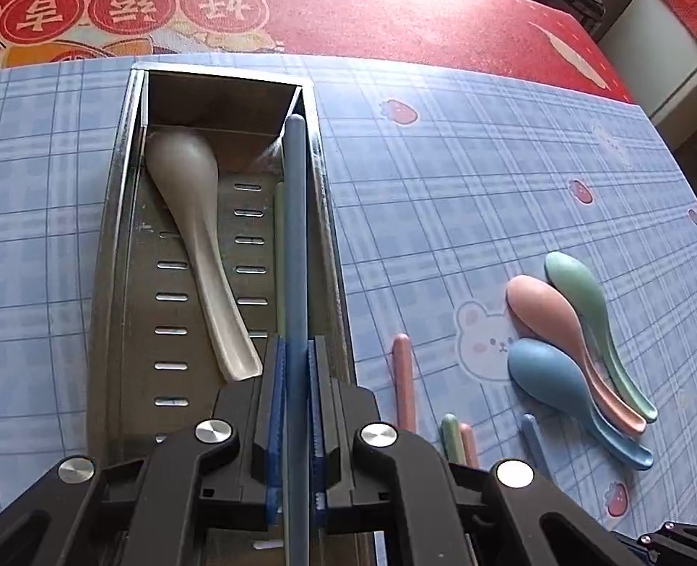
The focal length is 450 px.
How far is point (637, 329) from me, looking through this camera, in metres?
Close to 0.308 metres.
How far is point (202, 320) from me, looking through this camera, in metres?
Close to 0.192 metres.
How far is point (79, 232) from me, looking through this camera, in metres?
Close to 0.184 metres.
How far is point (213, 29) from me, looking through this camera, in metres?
Close to 0.272 metres.
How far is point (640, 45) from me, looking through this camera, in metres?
Close to 1.352 metres.
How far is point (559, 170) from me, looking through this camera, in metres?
Close to 0.349 metres.
